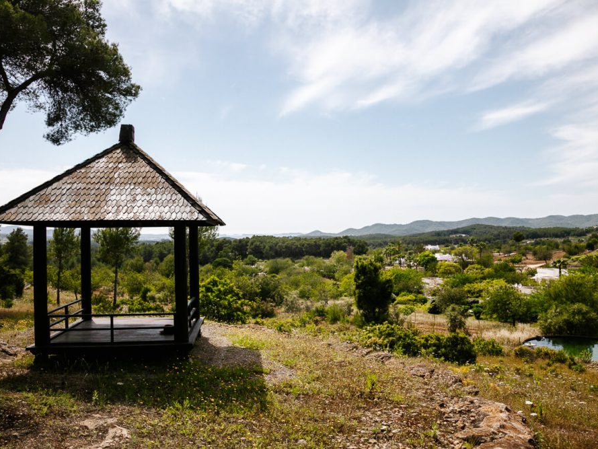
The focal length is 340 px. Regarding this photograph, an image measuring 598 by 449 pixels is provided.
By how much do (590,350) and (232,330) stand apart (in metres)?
23.2

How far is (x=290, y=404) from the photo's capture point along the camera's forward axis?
21.3 feet

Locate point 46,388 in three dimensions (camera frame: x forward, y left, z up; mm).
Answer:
(6089, 4642, -3021)

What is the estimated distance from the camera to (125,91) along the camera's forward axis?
1453cm

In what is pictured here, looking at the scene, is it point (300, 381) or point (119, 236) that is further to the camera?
point (119, 236)

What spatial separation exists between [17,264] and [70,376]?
128 ft

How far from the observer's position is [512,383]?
9.48 meters

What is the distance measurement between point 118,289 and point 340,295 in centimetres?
2408

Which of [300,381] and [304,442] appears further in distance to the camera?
[300,381]

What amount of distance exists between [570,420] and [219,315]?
12.9m

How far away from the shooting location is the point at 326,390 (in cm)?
729

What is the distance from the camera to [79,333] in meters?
8.29

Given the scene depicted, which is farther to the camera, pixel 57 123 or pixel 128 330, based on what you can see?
pixel 57 123

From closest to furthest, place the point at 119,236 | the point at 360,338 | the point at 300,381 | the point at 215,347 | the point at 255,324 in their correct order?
the point at 300,381, the point at 215,347, the point at 360,338, the point at 255,324, the point at 119,236

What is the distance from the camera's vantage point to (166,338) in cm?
799

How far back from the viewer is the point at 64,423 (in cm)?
502

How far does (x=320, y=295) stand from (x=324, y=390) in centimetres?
2933

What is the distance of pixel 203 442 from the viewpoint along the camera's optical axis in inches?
195

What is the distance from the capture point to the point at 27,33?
12.0m

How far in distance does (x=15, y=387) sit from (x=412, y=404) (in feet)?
24.6

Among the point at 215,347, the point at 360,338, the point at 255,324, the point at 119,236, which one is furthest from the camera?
the point at 119,236

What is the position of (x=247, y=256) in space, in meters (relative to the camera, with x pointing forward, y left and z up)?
(79.35, 12.07, -7.45)

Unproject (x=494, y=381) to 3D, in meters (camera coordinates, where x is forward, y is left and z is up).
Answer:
(9.33, -5.23, -4.20)
